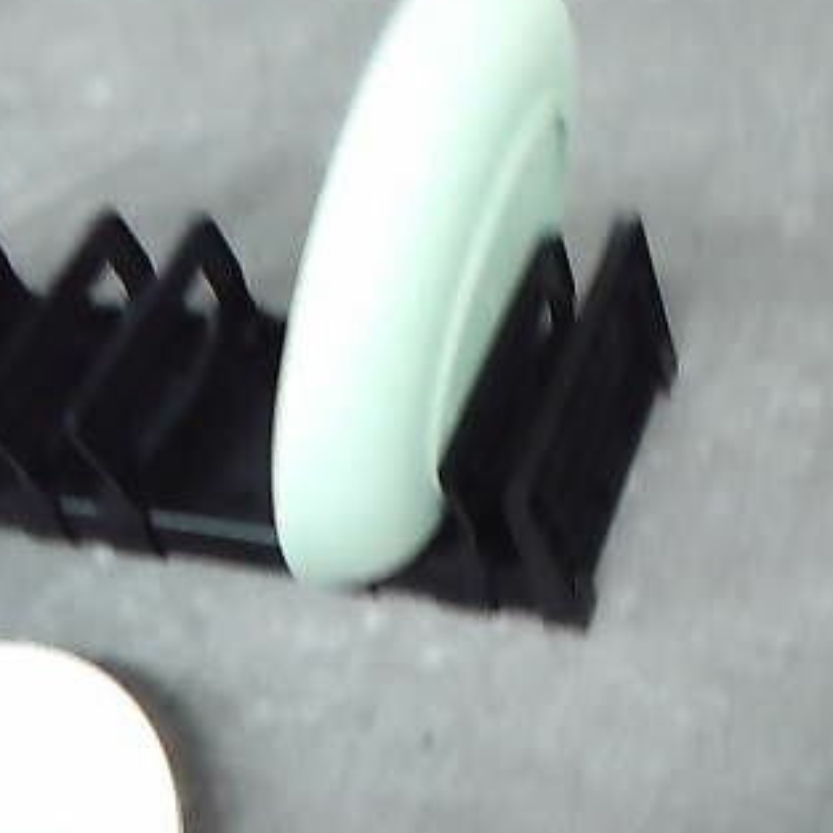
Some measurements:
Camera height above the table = 0.350 m
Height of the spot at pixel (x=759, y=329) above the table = 0.000 m
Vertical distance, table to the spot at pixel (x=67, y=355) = 0.053 m
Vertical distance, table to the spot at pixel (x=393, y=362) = 0.143 m
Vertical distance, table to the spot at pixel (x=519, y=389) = 0.061 m
